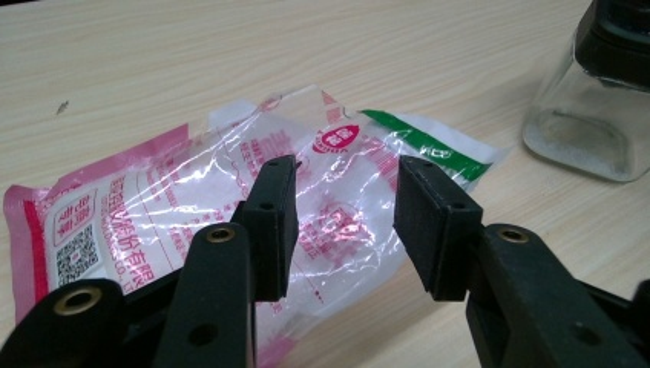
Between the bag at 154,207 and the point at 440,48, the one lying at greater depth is the point at 440,48.
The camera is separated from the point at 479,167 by 15.6 centimetres.
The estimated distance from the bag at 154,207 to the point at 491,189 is 19.4 centimetres.
